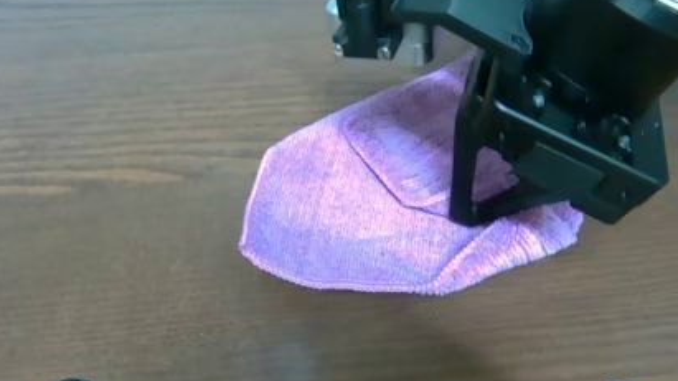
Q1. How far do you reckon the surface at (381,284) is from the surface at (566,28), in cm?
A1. Somewhere around 13.6cm.

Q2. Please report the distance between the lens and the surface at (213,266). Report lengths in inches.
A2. Looks like 10.4in.

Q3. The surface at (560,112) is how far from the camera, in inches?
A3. Estimated at 7.1in.

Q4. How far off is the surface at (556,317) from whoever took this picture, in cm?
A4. It's about 24.4cm away.

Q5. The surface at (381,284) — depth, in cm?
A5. Close to 25.4cm.

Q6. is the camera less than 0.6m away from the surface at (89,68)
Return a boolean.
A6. True

